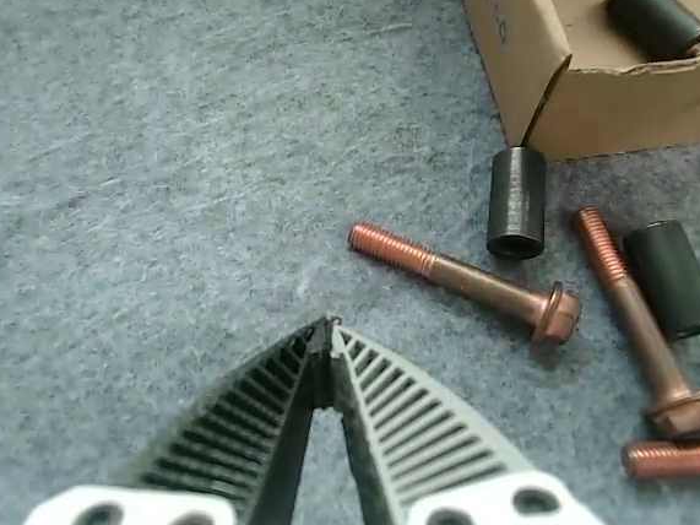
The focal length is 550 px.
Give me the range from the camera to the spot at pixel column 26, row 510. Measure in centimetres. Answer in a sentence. Seen from the camera, the spot at pixel column 26, row 510 lies at a depth of 15.7 centimetres.
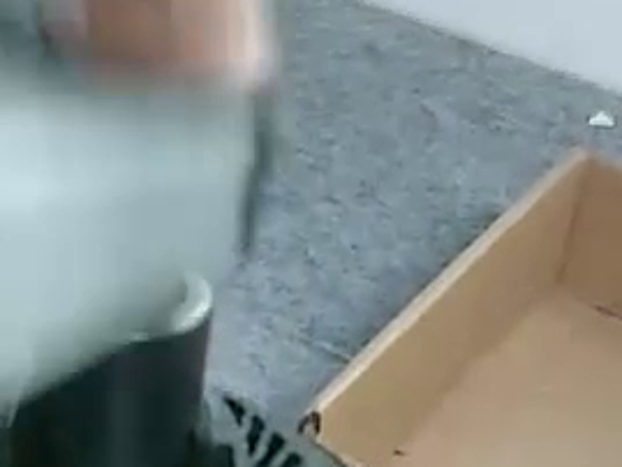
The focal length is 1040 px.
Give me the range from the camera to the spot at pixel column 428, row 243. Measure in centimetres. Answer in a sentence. Seen from the camera, the spot at pixel column 428, row 243 lies at a depth of 37.3 centimetres.
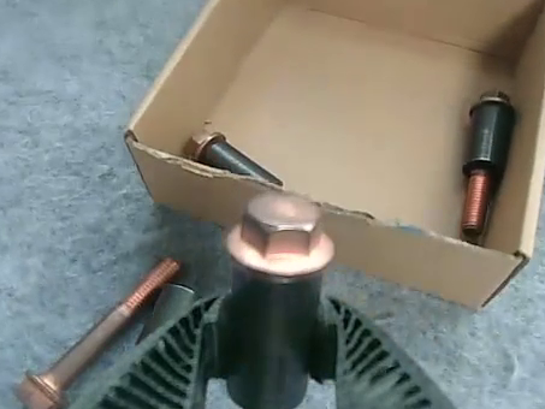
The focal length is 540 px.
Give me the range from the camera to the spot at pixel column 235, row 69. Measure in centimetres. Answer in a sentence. Seen from the camera, the spot at pixel column 235, row 69 lies at a depth of 28.2 centimetres.
